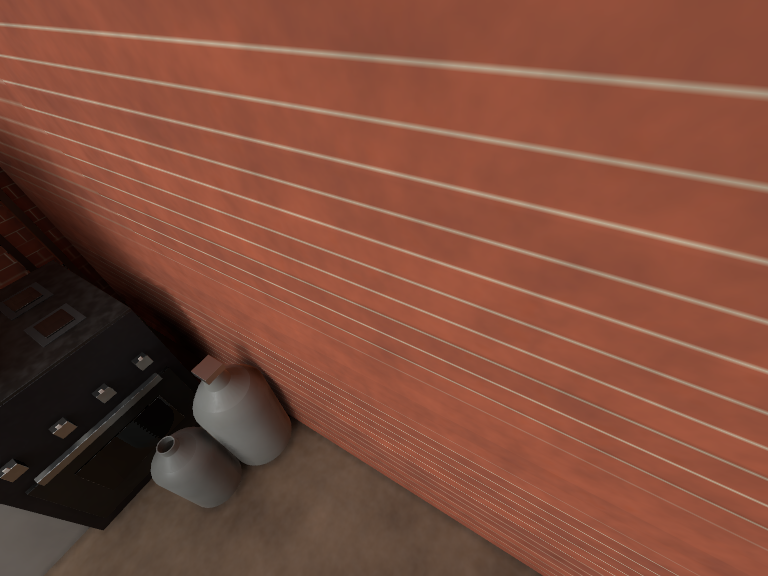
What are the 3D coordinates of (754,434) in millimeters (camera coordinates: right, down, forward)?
(547, 216, 502)

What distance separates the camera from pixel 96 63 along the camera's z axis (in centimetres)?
74.4

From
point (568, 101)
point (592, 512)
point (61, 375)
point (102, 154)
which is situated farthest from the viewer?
point (61, 375)

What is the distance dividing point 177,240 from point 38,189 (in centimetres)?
120.8

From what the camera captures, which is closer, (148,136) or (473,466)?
(148,136)

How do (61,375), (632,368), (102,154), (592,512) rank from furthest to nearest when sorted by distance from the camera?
(61,375) > (102,154) > (592,512) > (632,368)

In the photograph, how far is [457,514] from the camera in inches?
66.01

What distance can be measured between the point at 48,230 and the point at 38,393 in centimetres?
127.6

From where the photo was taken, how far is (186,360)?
2.544m

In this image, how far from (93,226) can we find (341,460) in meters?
1.788

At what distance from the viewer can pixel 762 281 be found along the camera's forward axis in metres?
0.370

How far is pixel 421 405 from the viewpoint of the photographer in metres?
1.045

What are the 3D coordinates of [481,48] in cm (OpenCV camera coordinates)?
(10.4, -25.5, 36.3)

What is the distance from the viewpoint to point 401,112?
456mm

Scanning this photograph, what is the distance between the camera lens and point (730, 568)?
30.02 inches

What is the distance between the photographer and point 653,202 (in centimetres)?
37.4

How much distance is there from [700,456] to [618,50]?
2.186ft

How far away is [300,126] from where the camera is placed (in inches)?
22.15

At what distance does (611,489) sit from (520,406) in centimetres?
30.9

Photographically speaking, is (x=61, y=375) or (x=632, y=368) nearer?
(x=632, y=368)

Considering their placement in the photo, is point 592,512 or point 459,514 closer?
point 592,512

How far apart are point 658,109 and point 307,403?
176.3 centimetres

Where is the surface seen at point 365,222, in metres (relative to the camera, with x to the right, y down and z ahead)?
(-0.035, -0.122, 0.634)
